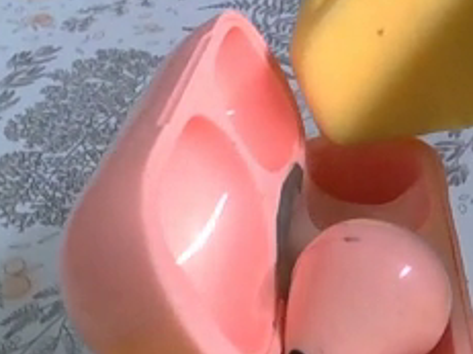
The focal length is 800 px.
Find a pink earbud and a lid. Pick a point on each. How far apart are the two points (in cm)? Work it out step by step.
Pink earbud: pixel (371, 287), depth: about 6.8 cm
Lid: pixel (170, 236), depth: about 6.3 cm
Offset in the image plane: about 1.7 cm
Depth offset = 6.8 - 6.3 = 0.5 cm
Distance = sqrt(offset in the image plane^2 + depth offset^2) = sqrt(1.7^2 + 0.5^2) = 1.8 cm
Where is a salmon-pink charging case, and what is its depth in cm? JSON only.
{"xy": [211, 181], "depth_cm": 7.6}
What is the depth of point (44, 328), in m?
0.30
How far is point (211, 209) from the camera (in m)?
0.07
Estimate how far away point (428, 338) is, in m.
0.07
